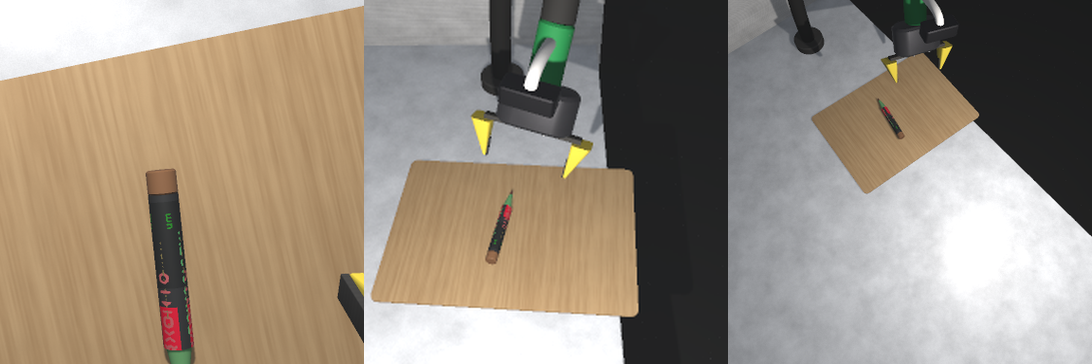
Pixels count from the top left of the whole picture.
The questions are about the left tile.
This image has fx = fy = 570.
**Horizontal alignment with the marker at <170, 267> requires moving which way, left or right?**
Right for the marker at <170, 267>.

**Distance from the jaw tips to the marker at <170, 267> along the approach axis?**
Roughly 177 millimetres.

